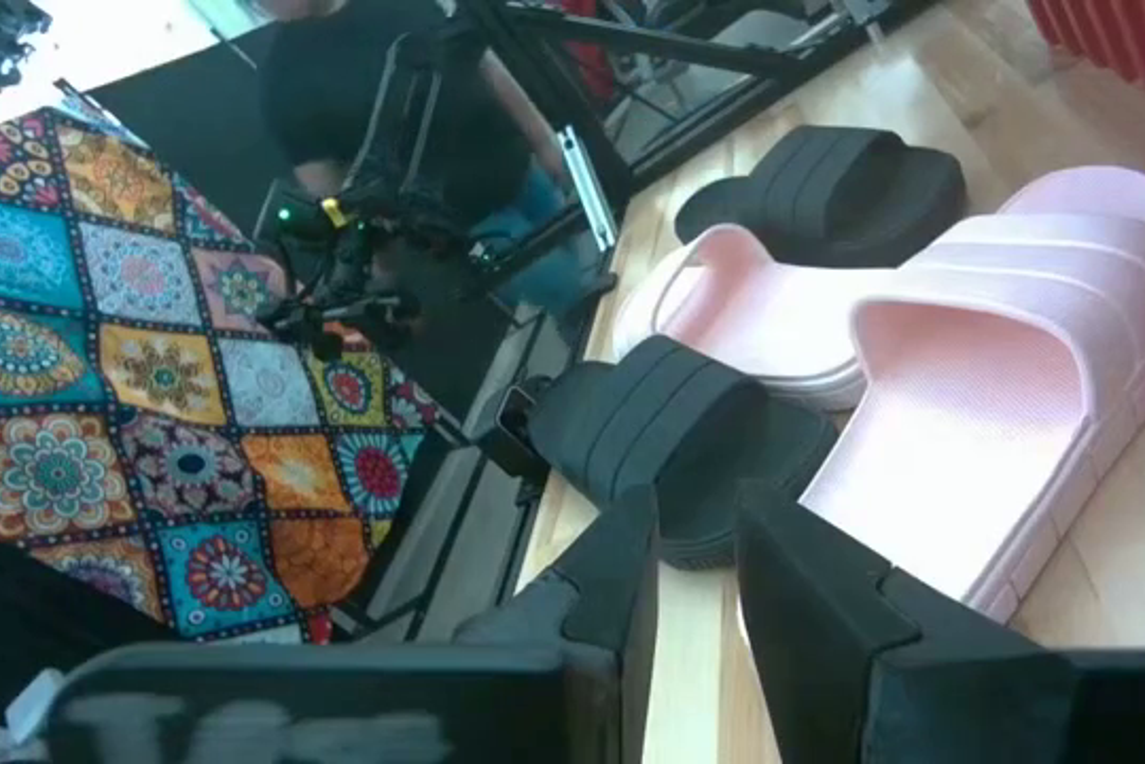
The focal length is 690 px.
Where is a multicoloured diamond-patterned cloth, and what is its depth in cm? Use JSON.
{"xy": [185, 457], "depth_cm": 211.9}
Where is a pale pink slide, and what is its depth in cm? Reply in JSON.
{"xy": [995, 436], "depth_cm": 23.8}
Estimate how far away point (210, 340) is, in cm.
232.7
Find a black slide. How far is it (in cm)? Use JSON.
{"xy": [849, 198], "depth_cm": 39.9}
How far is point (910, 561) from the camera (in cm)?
22.3
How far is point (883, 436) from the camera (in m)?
0.270
